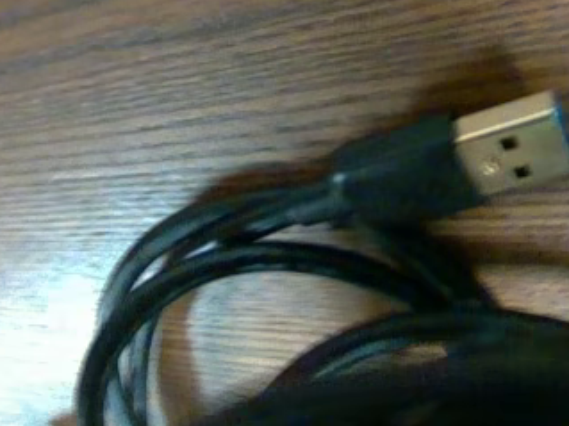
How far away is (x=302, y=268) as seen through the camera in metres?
0.106

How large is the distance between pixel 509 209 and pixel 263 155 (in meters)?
0.044

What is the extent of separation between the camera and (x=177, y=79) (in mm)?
111

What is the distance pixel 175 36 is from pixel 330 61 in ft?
0.100

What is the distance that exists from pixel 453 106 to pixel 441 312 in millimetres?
34

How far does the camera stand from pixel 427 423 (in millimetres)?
78

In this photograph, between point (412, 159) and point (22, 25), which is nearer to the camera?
point (412, 159)

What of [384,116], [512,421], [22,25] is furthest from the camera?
[22,25]

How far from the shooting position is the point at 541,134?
79mm

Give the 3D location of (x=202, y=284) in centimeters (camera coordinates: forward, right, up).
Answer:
(11.8, -1.7, -1.5)

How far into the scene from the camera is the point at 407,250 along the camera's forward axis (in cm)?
9.7

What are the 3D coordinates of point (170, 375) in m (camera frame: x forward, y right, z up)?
(0.147, -0.030, -0.042)

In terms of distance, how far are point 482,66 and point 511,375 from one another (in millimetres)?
44

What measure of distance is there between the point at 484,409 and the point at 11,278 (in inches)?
5.33

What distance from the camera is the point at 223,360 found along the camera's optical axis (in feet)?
0.448

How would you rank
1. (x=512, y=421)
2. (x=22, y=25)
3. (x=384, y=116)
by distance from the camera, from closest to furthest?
(x=512, y=421)
(x=384, y=116)
(x=22, y=25)

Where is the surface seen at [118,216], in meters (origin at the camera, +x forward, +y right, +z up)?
(0.132, -0.038, -0.001)

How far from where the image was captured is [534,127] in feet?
0.258

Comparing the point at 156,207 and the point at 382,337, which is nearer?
the point at 382,337

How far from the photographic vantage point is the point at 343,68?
0.315ft

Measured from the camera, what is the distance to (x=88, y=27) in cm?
11.5

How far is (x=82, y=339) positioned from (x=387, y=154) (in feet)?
0.361
